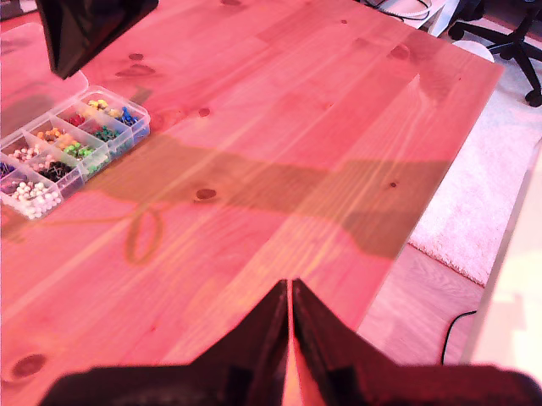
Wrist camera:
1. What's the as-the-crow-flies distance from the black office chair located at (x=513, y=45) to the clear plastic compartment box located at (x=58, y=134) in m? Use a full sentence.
Between the black office chair located at (x=513, y=45) and the clear plastic compartment box located at (x=58, y=134), the distance is 2.220 m.
